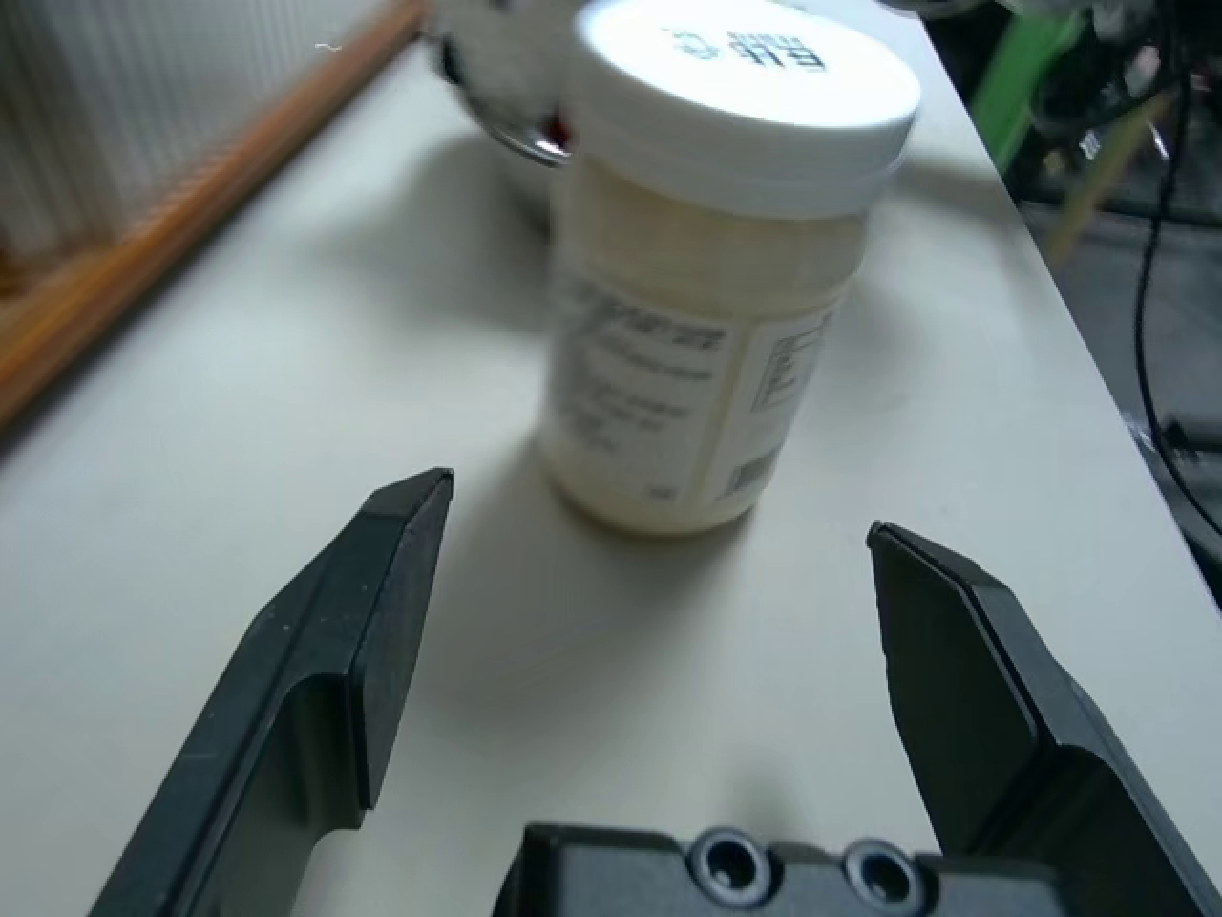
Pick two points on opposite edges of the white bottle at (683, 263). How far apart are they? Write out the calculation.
Real size ≈ 5.4 cm
Edges: (555, 249), (851, 282)
Size in the image = √((851 − 555)² + (282 − 249)²) = 298 px
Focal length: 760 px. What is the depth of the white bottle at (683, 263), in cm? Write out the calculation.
Depth = focal length × real size / size in the image = 760 × 5.4 / 298 = 13.8 cm
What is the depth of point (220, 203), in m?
0.232
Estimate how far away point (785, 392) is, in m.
0.148
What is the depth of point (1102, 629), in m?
0.176
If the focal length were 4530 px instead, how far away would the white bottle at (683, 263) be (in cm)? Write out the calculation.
Depth = focal length × real size / size in the image = 4530 × 5.4 / 298 = 82.1 cm
